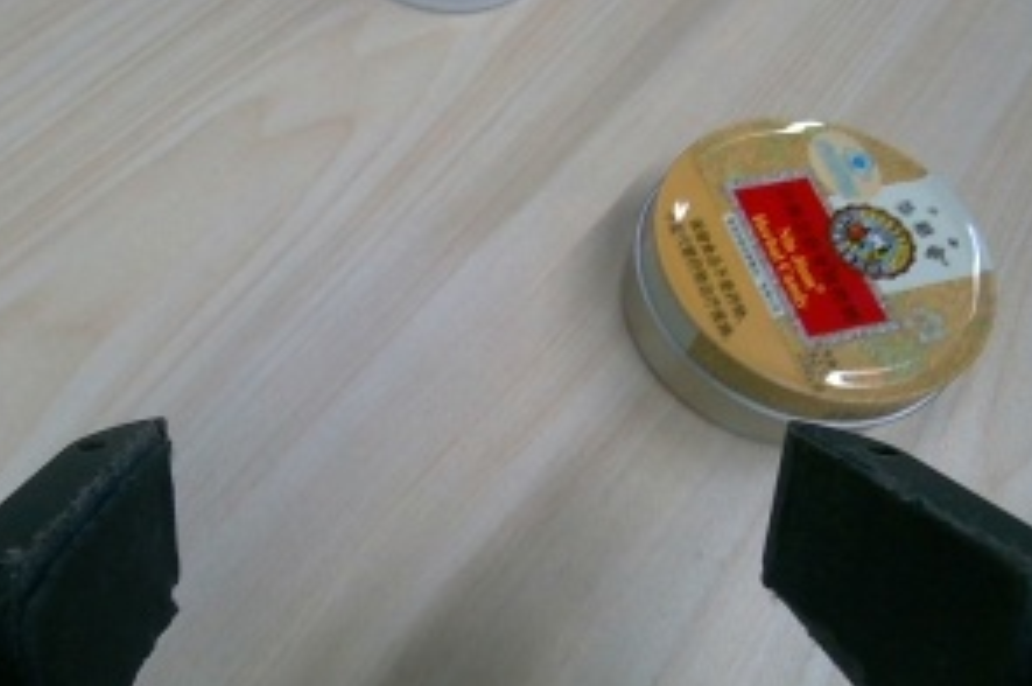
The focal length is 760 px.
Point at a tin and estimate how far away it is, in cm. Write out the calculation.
Location: (806, 278)
Edges: (626, 297), (987, 253)
Apparent size = √((987 − 626)² + (297 − 253)²) = 364 px
Actual size ≈ 7.4 cm
Depth = focal length × actual size ÷ apparent size = 760 × 7.4 ÷ 364 = 15.5 cm
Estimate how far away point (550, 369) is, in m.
0.167
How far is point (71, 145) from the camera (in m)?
0.186
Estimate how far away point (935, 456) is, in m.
0.164
